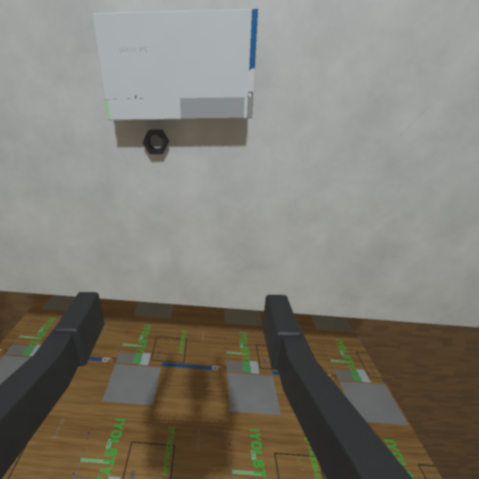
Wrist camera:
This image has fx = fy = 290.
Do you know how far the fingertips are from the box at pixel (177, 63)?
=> 25.1 cm
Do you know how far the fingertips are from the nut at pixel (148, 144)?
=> 26.5 cm
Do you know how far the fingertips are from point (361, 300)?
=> 40.5 cm
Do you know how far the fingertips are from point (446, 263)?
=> 44.7 cm
